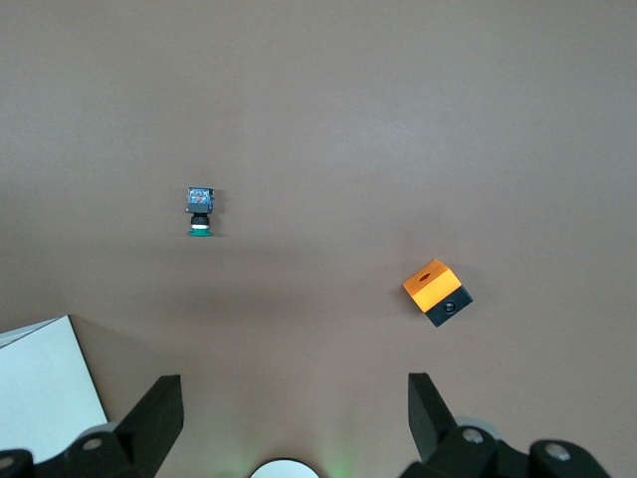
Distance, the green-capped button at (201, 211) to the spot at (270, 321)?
22.1 cm.
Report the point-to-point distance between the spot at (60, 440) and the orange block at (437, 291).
61.7 cm.
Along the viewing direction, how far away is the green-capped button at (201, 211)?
61.7 cm.
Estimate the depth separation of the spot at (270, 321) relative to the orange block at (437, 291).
9.0 cm.
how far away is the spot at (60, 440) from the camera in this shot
58.1 cm.
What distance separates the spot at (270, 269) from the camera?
65.9 cm.
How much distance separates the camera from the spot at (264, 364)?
68.6 cm.
